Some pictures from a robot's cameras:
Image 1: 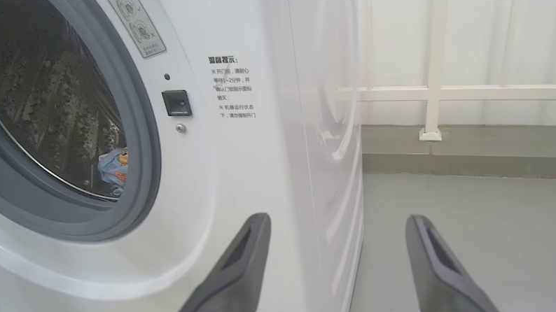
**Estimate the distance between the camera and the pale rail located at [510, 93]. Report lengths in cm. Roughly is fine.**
102

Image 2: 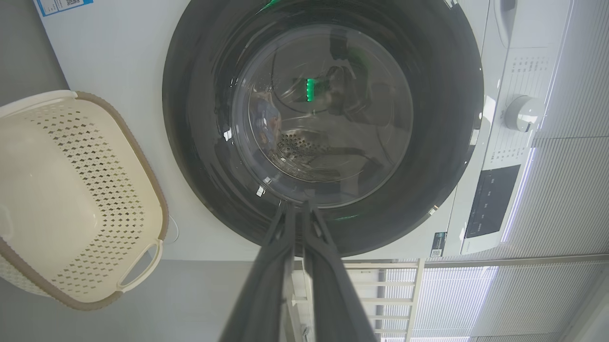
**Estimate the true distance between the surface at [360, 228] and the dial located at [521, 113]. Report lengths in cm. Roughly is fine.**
33

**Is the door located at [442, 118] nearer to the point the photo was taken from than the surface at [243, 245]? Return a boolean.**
True

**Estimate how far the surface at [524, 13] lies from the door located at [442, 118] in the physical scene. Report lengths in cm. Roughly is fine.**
20

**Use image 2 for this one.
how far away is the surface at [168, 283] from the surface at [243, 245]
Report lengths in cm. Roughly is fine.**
34

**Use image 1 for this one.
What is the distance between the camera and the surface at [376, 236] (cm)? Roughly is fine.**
83

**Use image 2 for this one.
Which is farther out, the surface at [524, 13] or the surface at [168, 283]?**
surface at [168, 283]

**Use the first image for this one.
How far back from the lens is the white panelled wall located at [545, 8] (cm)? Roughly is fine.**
96

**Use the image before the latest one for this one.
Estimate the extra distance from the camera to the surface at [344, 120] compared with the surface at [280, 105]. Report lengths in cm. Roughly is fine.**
26

